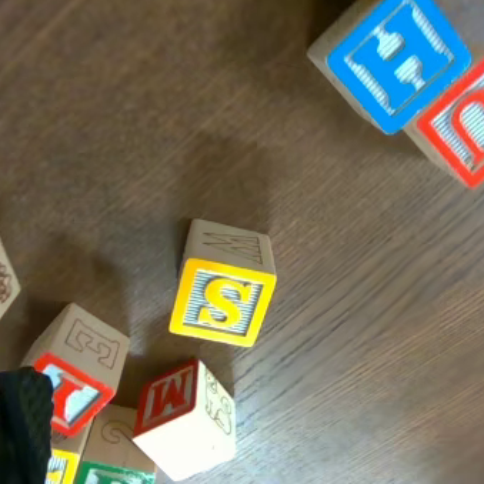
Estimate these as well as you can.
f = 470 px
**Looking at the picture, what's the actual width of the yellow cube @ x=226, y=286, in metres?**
0.030

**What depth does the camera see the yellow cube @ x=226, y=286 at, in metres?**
0.153

